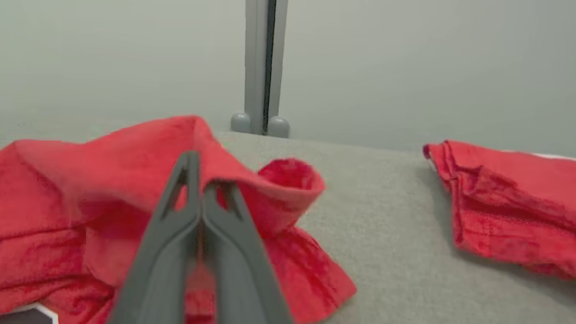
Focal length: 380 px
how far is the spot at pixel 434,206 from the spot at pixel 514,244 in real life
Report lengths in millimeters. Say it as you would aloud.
Seventy millimetres.
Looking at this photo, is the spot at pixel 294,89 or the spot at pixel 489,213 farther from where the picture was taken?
The spot at pixel 294,89.
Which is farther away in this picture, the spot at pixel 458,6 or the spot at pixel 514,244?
The spot at pixel 458,6.
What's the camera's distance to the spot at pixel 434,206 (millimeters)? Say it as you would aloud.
Three hundred twenty-eight millimetres.
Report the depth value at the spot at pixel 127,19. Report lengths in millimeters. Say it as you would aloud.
Six hundred fourteen millimetres.
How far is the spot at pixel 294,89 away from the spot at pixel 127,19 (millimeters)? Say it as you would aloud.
Three hundred twenty-three millimetres.
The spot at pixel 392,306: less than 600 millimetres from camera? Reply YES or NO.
YES.
